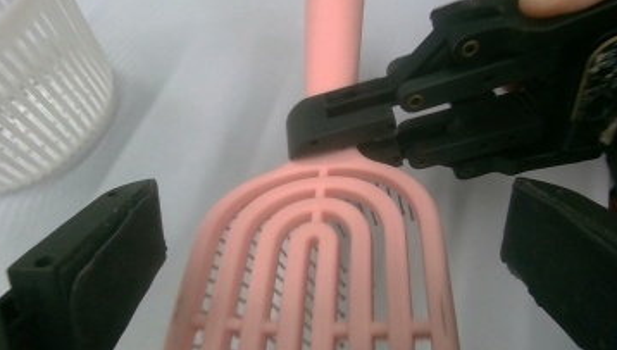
> Depth of the spot at pixel (364, 187) from the viewer?
about 120 mm
> Tell me the distance from the viewpoint to the spot at pixel (64, 40).
about 193 mm
> Estimate the true distance between the spot at pixel (364, 187) and the spot at pixel (121, 321).
about 77 mm
> is the spot at pixel (66, 281) nearer to camera compared to the spot at pixel (138, 331)
yes
> Relative to the spot at pixel (529, 62), how far back does the spot at pixel (455, 123) sit?
about 28 mm
